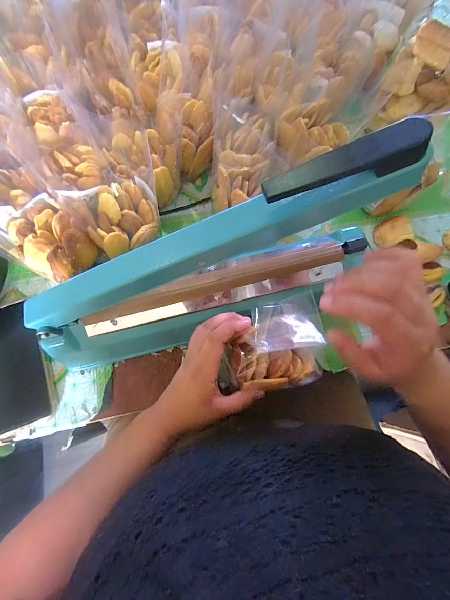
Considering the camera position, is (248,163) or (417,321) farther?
(248,163)

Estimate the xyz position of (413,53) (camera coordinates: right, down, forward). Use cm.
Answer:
(23.8, -31.1, 37.4)

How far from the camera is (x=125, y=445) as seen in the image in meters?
0.281

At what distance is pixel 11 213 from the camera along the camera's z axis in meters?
0.376

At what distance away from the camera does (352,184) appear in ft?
0.718

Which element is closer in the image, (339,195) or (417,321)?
(417,321)

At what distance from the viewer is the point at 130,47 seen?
448mm

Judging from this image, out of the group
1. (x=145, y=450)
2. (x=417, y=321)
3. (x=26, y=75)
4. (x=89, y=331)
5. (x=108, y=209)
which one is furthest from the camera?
(x=26, y=75)

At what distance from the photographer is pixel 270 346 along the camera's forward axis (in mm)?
304

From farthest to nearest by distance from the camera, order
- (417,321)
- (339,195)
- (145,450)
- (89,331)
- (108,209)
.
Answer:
(108,209) > (89,331) > (145,450) > (339,195) > (417,321)

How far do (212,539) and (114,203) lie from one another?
1.188 feet

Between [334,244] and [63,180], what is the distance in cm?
35.6

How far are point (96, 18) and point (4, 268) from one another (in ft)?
1.319

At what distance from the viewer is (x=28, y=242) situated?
1.184 ft

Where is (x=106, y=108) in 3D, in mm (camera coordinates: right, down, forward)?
(-171, -275, 427)

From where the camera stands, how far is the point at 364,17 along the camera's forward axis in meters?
0.463

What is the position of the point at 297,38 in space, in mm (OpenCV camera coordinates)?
(110, -399, 452)

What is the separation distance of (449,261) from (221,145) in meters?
0.373

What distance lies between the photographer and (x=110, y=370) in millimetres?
387

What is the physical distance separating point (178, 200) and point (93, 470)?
374 millimetres

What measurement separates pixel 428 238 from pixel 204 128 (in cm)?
36.7

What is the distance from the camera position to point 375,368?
8.74 inches

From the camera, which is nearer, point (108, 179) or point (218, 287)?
point (218, 287)
